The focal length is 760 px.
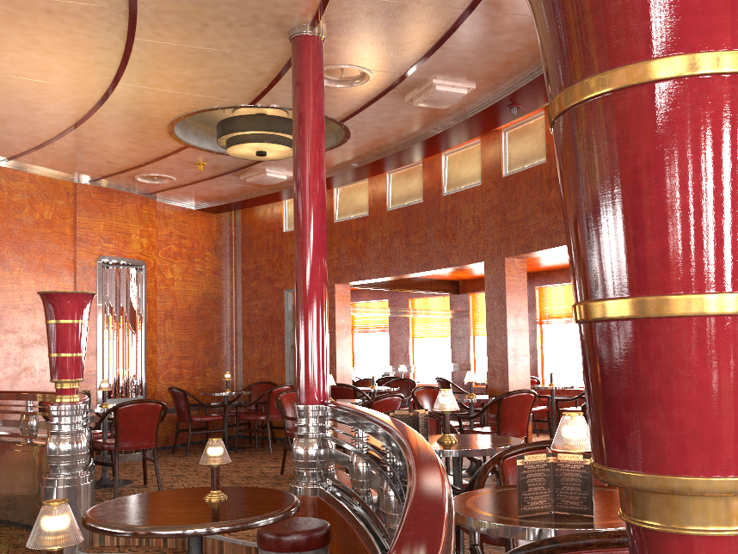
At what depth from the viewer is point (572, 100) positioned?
0.81m

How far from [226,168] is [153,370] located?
283 centimetres

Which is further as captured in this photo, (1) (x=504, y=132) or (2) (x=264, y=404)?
(2) (x=264, y=404)

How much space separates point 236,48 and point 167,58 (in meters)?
0.53

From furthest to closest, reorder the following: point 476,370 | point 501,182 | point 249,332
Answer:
1. point 476,370
2. point 249,332
3. point 501,182

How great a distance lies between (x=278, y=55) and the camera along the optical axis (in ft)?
17.4

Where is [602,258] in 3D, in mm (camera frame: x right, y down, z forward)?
(241, -19, 780)

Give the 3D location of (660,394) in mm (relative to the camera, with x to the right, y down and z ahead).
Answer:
(285, 115, 735)

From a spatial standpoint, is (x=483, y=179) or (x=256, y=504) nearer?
(x=256, y=504)

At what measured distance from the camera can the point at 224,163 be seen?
8.19 m

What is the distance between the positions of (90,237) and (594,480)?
7430 millimetres

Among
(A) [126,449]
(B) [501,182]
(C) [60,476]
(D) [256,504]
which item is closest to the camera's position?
(D) [256,504]

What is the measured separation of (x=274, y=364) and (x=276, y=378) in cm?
20

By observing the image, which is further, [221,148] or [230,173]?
[230,173]

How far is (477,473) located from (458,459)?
2.36ft

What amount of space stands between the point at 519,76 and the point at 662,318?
5.32 metres

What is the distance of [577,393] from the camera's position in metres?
10.0

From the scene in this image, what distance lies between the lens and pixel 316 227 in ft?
15.5

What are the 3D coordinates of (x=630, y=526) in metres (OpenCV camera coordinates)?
(0.28, 0.27, 0.81)

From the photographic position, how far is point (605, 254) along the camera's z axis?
0.78 metres

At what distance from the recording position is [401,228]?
8865 mm

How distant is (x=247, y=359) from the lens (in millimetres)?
10780

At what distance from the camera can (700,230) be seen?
0.72 m
